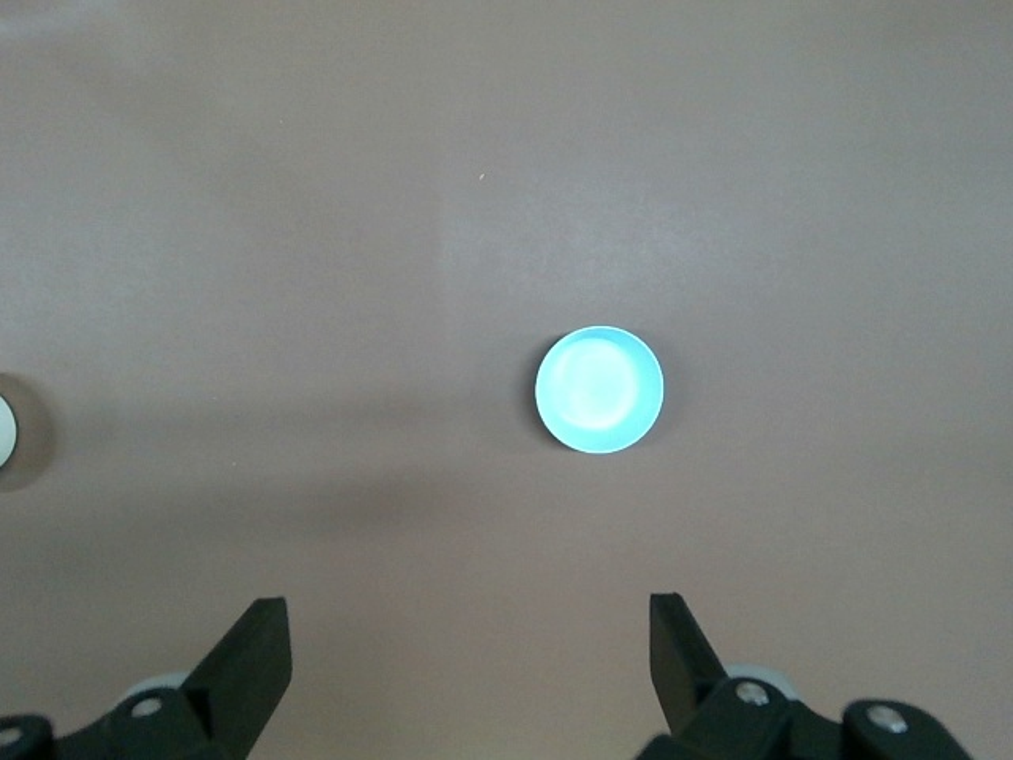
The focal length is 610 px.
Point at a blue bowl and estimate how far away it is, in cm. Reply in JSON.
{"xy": [600, 391], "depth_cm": 60.8}
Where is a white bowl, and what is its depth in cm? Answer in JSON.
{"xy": [8, 436], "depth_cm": 59.5}
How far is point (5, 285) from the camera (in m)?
0.598
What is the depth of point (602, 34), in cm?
58.3
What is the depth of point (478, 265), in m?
0.603
